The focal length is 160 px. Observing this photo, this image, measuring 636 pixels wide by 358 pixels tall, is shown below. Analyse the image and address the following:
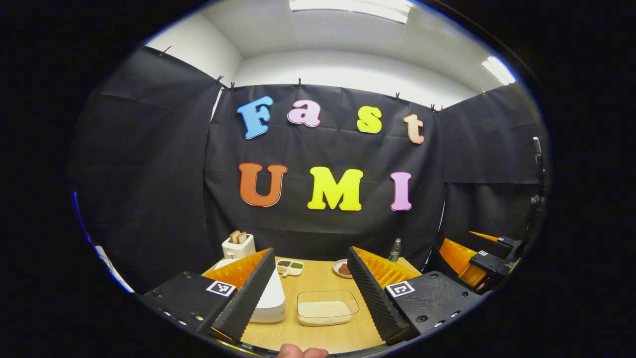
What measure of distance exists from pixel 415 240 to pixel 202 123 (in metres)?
1.680

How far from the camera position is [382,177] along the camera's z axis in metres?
0.953

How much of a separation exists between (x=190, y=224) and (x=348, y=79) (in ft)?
5.364

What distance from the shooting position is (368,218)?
36.57 inches

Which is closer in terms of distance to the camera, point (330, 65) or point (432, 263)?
point (432, 263)

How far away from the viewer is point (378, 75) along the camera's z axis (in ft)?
3.360

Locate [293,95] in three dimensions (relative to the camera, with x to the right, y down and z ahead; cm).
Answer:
(-17.2, -68.7, 95.6)

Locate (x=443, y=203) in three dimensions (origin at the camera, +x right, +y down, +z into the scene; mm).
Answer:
(890, 179, 850)

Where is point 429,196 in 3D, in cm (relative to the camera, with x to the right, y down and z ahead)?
(74.7, 11.7, 87.3)

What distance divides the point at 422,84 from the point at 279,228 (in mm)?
1817

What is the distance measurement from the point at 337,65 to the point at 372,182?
1178 mm

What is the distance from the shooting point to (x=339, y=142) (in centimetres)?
97.0

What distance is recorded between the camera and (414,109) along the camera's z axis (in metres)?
0.926

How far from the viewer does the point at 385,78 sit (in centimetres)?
101.9

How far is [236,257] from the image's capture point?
1.923 feet

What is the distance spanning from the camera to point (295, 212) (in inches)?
37.05

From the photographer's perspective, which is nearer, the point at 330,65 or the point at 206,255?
the point at 206,255

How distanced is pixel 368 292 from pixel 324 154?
93.1 cm

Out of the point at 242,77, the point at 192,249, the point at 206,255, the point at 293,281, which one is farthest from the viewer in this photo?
the point at 242,77

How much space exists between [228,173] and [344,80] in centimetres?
117.1

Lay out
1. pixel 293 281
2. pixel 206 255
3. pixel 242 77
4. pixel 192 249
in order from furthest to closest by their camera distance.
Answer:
pixel 242 77 > pixel 206 255 > pixel 192 249 > pixel 293 281

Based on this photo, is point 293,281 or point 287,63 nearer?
point 293,281

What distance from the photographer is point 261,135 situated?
0.943m
